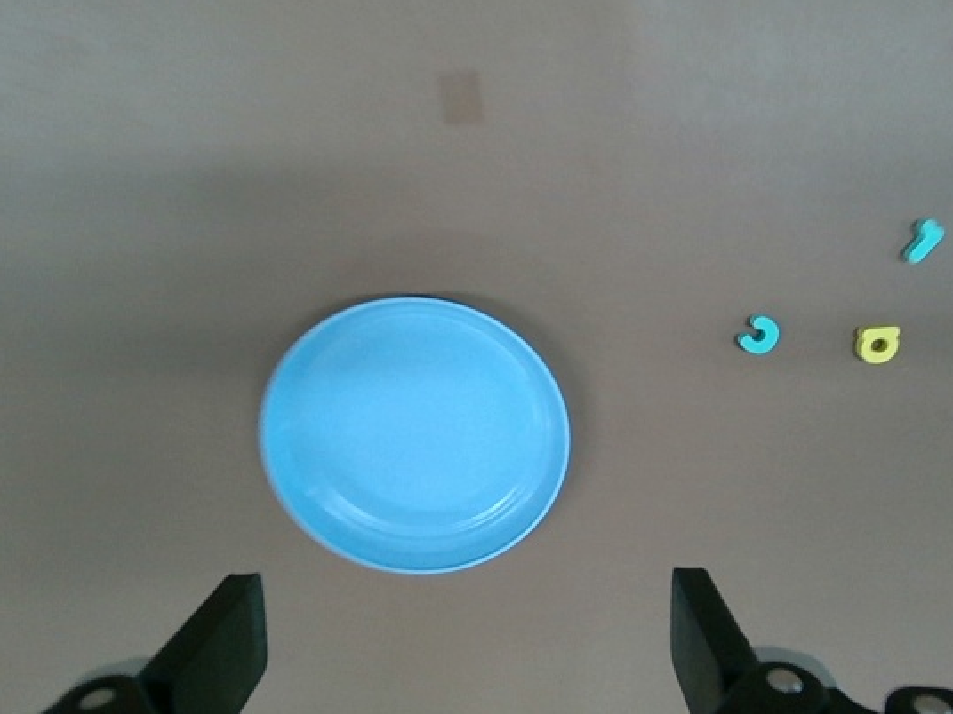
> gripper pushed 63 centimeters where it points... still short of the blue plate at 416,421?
No.
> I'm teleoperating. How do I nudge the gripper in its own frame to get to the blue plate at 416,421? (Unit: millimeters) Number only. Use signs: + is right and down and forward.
-56, 27, 294
